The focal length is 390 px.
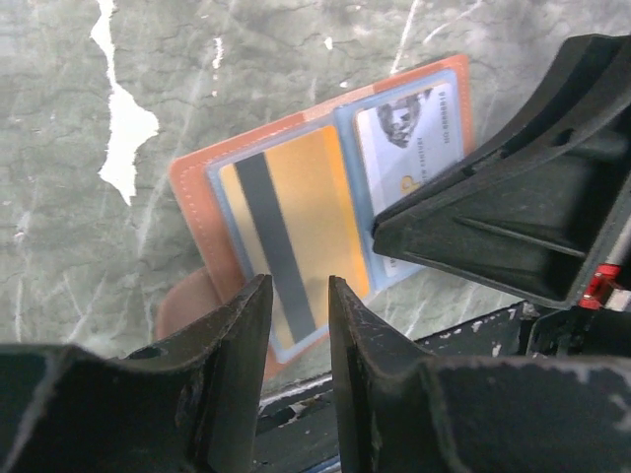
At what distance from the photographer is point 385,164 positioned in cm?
18.6

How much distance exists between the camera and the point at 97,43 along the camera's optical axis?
12.1 cm

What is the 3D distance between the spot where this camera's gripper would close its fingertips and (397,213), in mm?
56

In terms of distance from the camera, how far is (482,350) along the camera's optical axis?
0.284 metres

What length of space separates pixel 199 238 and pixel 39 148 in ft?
0.197

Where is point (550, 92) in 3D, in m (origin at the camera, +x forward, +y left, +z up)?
(0.162, -0.100, 0.062)

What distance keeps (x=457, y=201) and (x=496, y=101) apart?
10.5 cm

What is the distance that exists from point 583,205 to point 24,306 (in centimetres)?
20.5

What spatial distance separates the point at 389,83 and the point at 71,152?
0.436ft

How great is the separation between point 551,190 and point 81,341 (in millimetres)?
187

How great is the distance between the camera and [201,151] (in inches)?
5.75

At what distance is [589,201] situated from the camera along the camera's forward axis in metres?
0.144

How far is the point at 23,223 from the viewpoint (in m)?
0.124

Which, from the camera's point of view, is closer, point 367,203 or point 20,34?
point 20,34

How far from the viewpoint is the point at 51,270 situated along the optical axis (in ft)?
0.431

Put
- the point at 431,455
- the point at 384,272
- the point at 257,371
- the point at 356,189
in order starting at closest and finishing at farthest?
1. the point at 431,455
2. the point at 257,371
3. the point at 356,189
4. the point at 384,272

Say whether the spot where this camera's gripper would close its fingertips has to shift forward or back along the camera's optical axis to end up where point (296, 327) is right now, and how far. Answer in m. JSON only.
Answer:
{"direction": "forward", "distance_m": 0.040}

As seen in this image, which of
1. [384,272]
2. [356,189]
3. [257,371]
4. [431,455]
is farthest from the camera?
[384,272]

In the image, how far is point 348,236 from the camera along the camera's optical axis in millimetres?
188

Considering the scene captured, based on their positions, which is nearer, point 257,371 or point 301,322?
point 257,371

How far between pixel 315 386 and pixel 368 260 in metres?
0.075

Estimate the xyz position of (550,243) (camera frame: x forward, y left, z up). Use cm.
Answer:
(14.7, -9.1, -0.2)

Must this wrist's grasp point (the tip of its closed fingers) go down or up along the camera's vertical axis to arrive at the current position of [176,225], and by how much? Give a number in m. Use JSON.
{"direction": "up", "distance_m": 0.024}

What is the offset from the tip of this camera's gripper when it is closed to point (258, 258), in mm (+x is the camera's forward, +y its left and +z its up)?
(19, 25, 10)

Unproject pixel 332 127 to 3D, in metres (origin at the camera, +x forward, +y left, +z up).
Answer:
(0.168, -0.008, 0.048)

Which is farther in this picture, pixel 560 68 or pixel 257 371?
pixel 560 68

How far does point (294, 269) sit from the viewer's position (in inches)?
7.03
